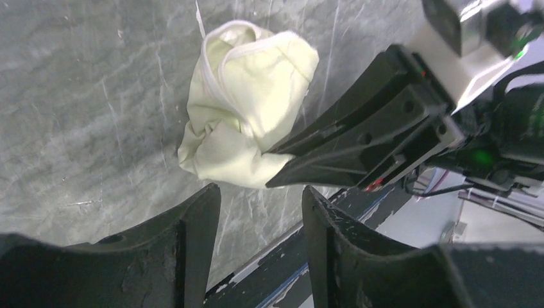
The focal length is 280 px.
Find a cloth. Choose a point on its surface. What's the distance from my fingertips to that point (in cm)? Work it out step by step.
Where the fingertips would meet: at (259, 188), depth ≈ 14.9 cm
Cloth: at (255, 64), depth ≈ 19.0 cm
Forward = object depth - fingertip depth = 19.0 - 14.9 = 4.1 cm
Right of the fingertips ≈ -0.5 cm
Down from the fingertips ≈ -8.0 cm
Total distance = √(forward² + right² + down²) = √(4.1² + (-0.5)² + (-8.0)²) = 9.0 cm
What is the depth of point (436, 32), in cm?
16.3
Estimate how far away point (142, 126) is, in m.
0.17
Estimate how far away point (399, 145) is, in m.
0.18
